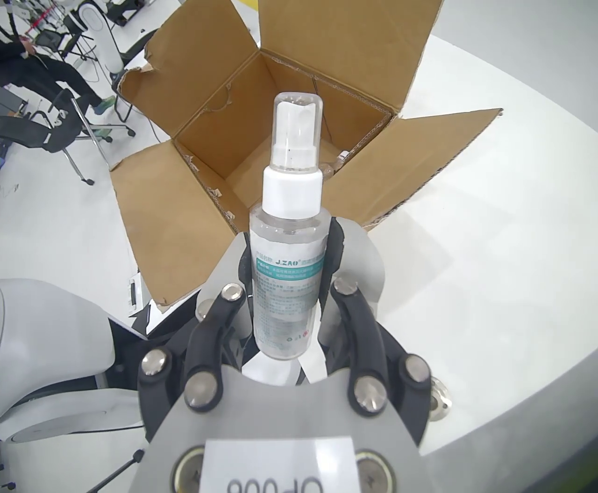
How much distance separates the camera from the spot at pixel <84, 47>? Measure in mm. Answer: The camera is 3072 millimeters from the spot at pixel <84, 47>.
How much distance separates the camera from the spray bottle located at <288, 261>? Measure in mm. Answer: The camera is 97 millimeters from the spray bottle located at <288, 261>.
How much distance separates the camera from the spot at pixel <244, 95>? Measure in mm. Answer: The camera is 430 millimeters from the spot at pixel <244, 95>.
